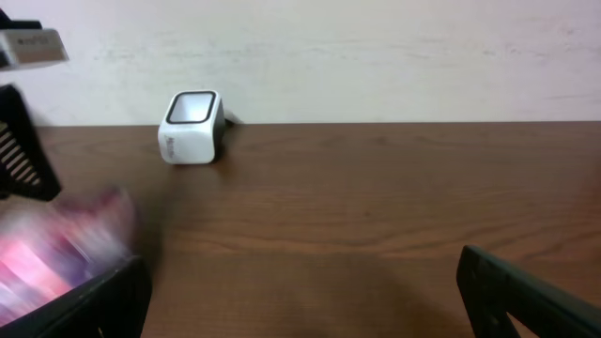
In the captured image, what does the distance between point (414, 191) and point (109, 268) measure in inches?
14.52

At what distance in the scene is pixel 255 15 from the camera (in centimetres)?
52.4

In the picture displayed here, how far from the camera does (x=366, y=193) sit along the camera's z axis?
1.320ft

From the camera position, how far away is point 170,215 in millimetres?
385

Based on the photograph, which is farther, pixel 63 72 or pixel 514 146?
pixel 63 72

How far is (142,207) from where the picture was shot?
40.2 cm

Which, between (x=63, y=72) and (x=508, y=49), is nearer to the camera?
(x=508, y=49)

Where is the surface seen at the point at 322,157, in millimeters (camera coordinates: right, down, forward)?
(40, -17, 493)

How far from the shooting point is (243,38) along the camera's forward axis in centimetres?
54.6

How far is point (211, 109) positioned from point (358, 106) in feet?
0.903

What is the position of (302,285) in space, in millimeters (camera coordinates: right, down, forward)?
(5, 111, 286)

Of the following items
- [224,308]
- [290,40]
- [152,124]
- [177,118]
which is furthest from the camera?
[152,124]

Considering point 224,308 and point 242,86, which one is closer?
point 224,308

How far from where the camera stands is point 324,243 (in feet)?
1.085

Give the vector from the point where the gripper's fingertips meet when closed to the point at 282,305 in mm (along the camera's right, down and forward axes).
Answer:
(-14, 87, 174)

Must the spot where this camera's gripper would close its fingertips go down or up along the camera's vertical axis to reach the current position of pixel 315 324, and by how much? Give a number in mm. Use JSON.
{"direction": "down", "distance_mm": 96}

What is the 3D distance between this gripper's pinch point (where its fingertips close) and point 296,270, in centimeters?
21.7

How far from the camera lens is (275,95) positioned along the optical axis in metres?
0.594

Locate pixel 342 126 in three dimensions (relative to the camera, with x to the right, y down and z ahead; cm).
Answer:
(8.6, -8.0, 59.1)

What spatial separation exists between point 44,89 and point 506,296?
2.719 ft

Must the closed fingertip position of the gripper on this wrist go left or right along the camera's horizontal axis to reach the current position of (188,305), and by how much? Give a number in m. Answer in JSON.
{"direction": "left", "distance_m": 0.098}

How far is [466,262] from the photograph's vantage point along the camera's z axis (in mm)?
92

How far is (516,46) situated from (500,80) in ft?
0.191

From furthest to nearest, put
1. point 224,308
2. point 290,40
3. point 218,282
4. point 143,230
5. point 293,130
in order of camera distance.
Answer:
point 293,130, point 290,40, point 143,230, point 218,282, point 224,308

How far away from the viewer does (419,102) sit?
57.8 centimetres

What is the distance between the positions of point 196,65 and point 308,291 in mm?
474

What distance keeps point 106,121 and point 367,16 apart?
1.886ft
